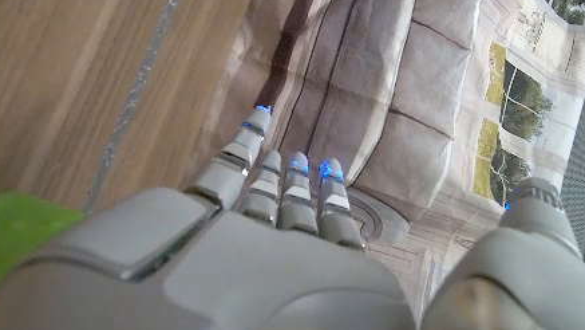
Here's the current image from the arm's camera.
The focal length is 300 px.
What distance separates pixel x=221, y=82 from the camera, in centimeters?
57.7 centimeters

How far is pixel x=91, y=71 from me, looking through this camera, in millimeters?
241 millimeters

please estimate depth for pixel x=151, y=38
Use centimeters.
30.3 centimeters

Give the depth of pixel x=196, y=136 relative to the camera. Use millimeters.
558 millimeters

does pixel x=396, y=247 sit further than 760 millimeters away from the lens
no

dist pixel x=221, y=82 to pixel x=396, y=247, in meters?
0.458 meters

